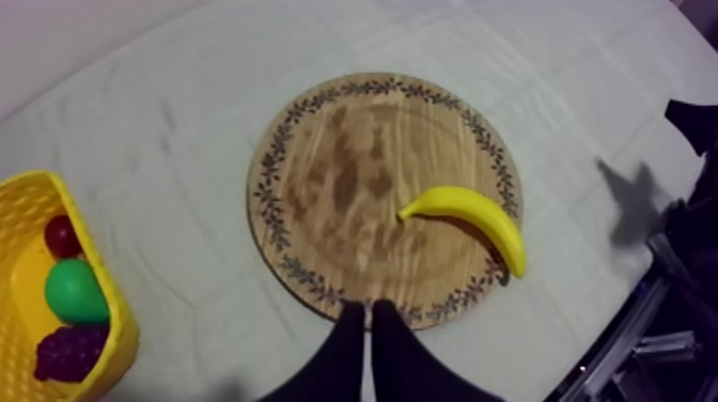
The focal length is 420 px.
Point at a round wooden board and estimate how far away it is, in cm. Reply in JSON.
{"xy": [377, 137], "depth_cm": 44.4}
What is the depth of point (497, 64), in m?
0.513
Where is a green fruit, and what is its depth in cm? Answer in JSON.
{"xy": [73, 292], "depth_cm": 31.8}
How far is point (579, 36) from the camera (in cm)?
56.1
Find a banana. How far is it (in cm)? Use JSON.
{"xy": [445, 200], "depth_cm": 40.7}
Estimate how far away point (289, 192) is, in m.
0.416
